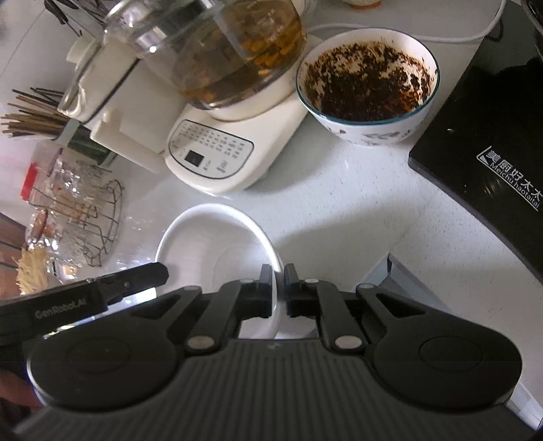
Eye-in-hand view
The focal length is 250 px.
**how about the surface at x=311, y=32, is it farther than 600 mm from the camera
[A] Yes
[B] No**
B

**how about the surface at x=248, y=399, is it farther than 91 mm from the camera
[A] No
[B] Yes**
A

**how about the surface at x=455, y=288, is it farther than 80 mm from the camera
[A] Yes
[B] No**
A

